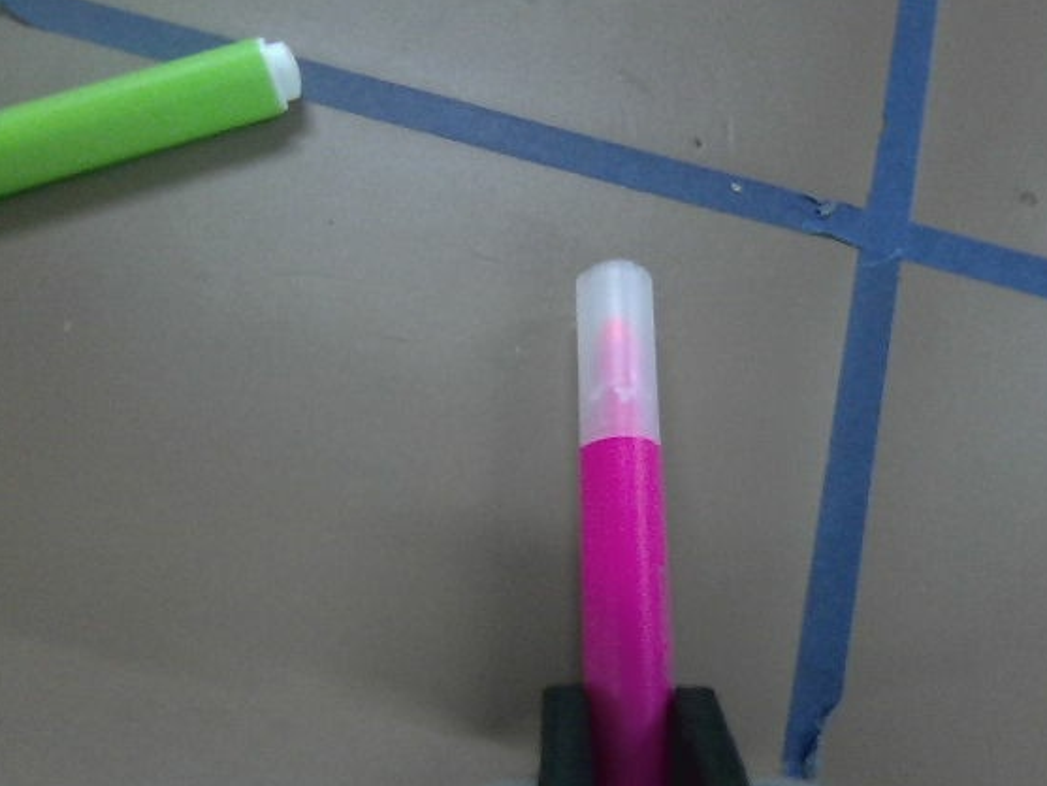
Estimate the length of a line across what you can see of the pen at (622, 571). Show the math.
Actual size ~ 1.5 cm
Edge pixels: (583, 573), (665, 569)
Size in pixels = sqrt((665 - 583)**2 + (573 - 569)**2) = 82 px
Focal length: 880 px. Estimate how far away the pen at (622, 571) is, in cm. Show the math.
Distance from the camera = focal length * actual size / size in pixels = 880 * 1.5 / 82 = 16.1 cm
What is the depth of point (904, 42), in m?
0.215
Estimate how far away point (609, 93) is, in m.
0.203
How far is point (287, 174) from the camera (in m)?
0.191
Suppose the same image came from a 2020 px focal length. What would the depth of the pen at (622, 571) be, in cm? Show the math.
Distance from the camera = focal length * actual size / size in pixels = 2020 * 1.5 / 82 = 37.0 cm
